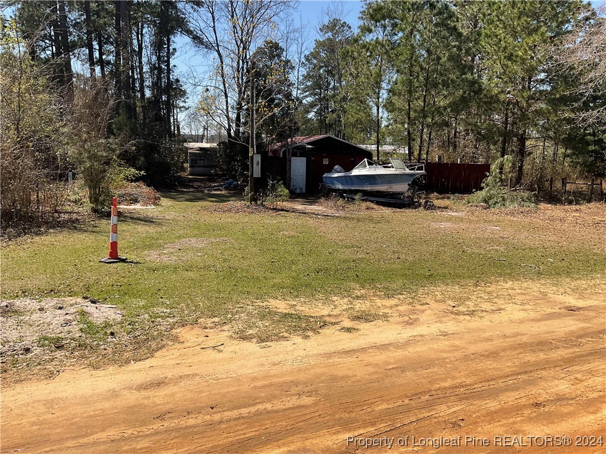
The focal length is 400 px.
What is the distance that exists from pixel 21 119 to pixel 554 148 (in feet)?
83.6

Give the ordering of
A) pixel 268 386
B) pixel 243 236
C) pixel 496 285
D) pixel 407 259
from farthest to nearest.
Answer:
pixel 243 236
pixel 407 259
pixel 496 285
pixel 268 386

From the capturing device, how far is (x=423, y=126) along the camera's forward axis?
74.9ft

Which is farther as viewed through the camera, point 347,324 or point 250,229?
point 250,229

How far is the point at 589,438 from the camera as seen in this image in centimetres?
269

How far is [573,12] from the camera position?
17453 mm

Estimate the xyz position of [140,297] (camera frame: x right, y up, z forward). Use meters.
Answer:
(-2.04, -0.89, 5.08)

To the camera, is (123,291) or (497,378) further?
(123,291)

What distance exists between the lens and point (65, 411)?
283 centimetres

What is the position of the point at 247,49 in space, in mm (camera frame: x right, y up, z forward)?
(-2365, 7601, 17281)

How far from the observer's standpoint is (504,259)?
26.1ft

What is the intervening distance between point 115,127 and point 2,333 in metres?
20.8

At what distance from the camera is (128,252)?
7492 millimetres

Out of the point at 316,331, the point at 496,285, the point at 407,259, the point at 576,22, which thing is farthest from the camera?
the point at 576,22

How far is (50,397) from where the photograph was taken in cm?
297

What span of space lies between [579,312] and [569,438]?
298 centimetres

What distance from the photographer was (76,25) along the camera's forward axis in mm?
28422

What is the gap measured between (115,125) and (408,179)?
16215 mm

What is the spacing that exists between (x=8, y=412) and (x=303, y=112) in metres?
36.0

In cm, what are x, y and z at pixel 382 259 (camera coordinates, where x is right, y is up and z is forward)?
(152, -63, 773)

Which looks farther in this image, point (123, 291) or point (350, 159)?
point (350, 159)

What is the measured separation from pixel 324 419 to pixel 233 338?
61.1 inches

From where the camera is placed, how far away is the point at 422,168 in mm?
20188
